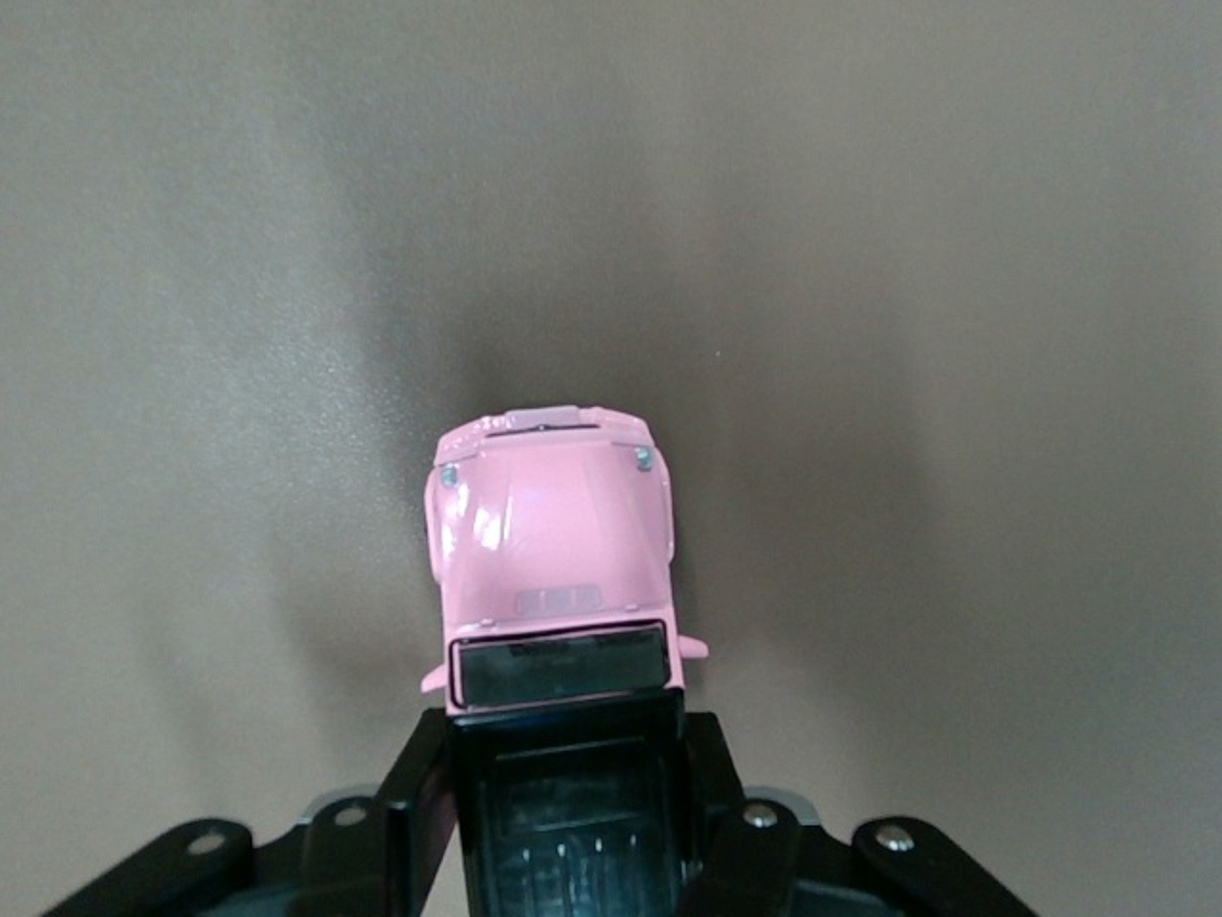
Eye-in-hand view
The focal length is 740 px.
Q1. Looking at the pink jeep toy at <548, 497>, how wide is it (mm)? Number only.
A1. 48

